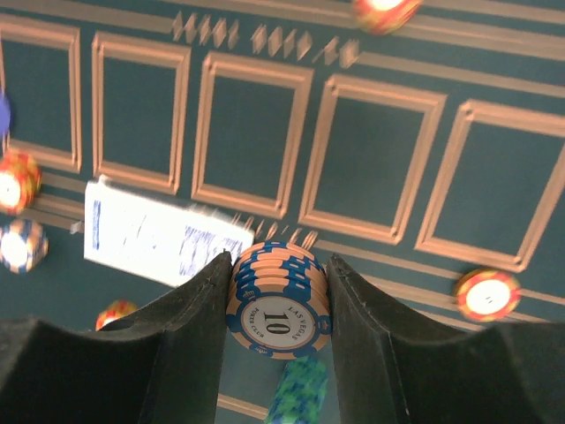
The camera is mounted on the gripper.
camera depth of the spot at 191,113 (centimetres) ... 26.7
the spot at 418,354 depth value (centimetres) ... 5.0
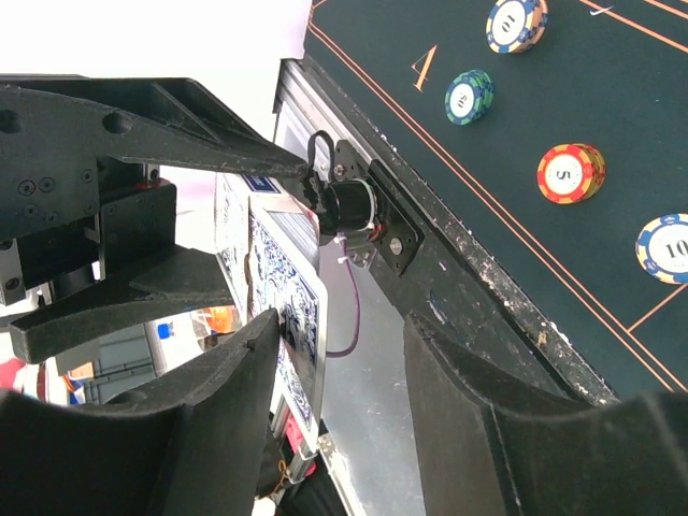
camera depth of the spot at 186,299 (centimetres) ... 20.9
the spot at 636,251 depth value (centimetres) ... 26.0
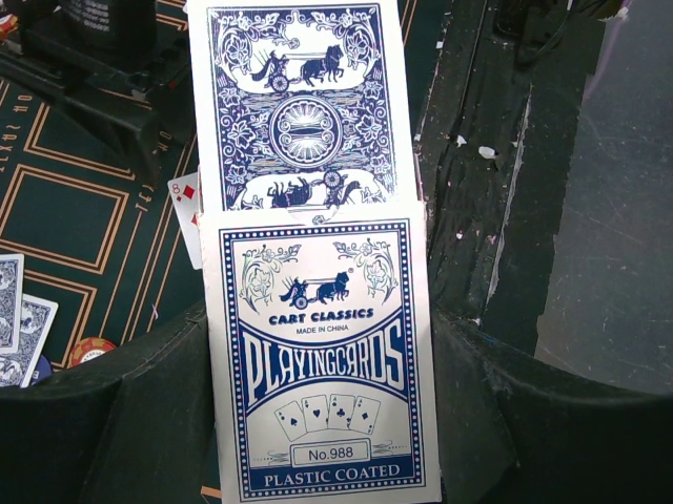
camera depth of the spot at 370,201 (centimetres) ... 12.1
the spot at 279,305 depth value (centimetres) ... 11.7
